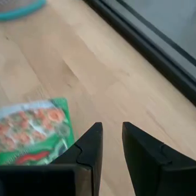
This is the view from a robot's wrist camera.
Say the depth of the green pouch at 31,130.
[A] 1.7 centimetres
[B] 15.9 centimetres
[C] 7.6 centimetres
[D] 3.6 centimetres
B
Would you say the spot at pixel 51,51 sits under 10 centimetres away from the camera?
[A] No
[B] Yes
A
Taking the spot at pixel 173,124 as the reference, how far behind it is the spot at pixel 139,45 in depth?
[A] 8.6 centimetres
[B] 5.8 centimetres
B
